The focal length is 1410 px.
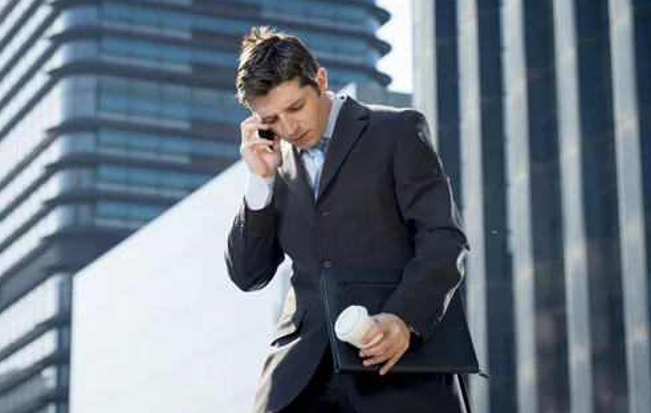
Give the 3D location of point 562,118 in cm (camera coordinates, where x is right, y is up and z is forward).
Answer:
(469, 174, 2783)

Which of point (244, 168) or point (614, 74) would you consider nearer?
point (614, 74)

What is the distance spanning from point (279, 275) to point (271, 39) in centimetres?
3738

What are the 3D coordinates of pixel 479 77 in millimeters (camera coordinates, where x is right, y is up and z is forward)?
(3528, 2966, 32323)

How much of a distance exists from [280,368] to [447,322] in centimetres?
47

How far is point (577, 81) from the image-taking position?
90.0ft

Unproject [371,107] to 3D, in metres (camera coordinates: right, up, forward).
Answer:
(0.14, 0.29, 4.11)

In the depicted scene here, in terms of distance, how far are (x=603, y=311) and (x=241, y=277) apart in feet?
75.1

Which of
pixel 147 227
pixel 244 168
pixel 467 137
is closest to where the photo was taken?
pixel 467 137

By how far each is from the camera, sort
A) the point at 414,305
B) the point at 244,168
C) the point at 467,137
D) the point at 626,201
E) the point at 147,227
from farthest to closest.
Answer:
the point at 147,227
the point at 244,168
the point at 467,137
the point at 626,201
the point at 414,305

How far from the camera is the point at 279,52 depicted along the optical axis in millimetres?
3759

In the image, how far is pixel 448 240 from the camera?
3.77 metres

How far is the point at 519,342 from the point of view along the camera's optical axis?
29002 millimetres

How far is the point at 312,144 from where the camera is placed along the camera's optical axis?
157 inches

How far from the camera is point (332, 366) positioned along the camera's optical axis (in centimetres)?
379

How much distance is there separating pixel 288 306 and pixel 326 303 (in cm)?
42

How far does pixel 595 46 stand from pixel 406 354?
80.8ft

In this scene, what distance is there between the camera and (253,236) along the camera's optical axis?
13.2 ft

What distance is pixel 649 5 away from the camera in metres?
25.8

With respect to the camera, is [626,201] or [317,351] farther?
[626,201]

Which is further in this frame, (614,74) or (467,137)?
(467,137)

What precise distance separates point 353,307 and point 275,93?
65 centimetres

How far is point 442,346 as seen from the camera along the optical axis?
12.2 ft
